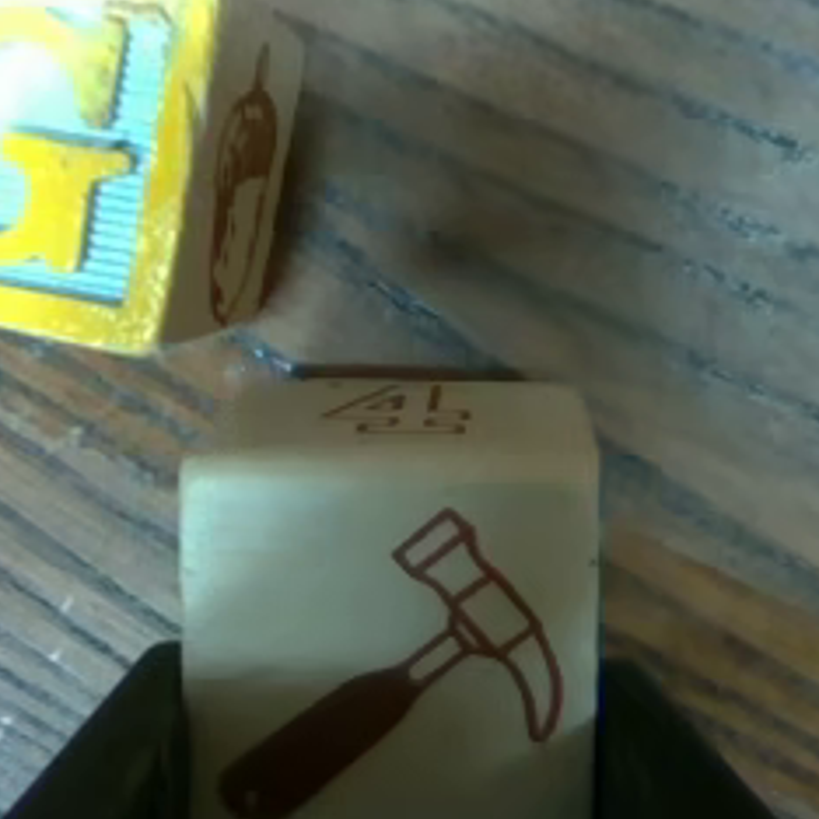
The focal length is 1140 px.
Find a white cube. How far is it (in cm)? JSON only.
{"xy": [386, 495], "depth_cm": 8.1}
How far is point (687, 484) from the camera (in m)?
0.112
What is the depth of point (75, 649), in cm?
11.8
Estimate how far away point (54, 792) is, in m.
0.067
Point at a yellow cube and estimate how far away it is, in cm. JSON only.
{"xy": [61, 110], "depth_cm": 8.5}
